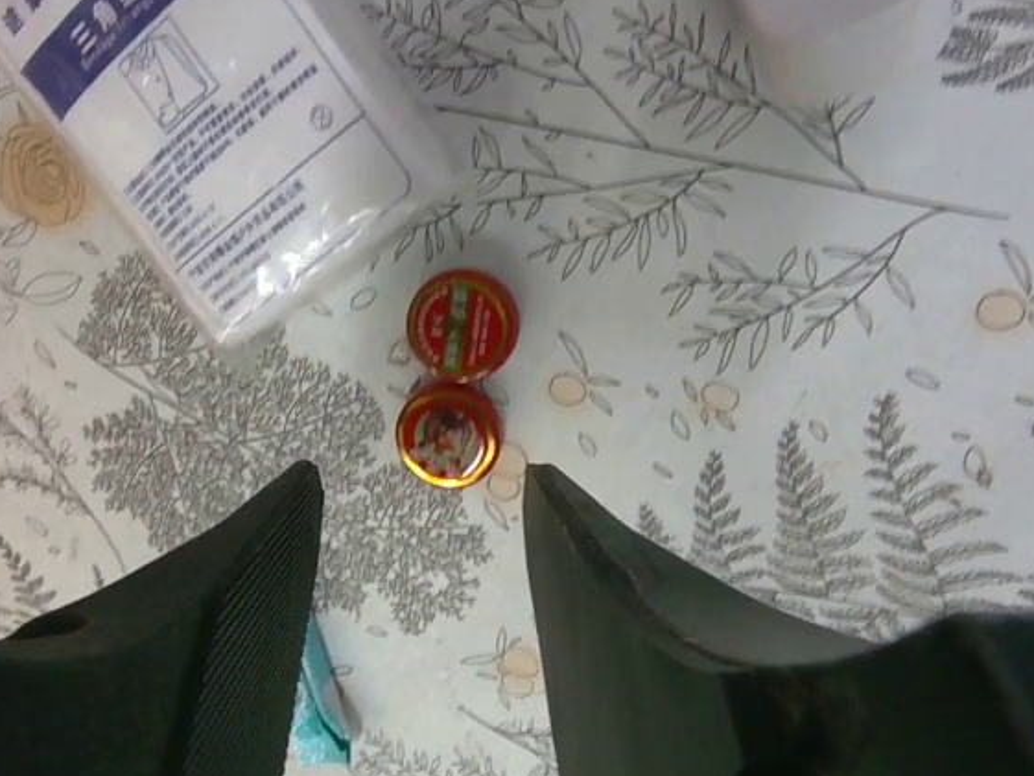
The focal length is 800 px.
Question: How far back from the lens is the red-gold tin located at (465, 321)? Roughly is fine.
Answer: Approximately 7 inches.

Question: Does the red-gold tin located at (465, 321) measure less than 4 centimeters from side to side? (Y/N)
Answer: Y

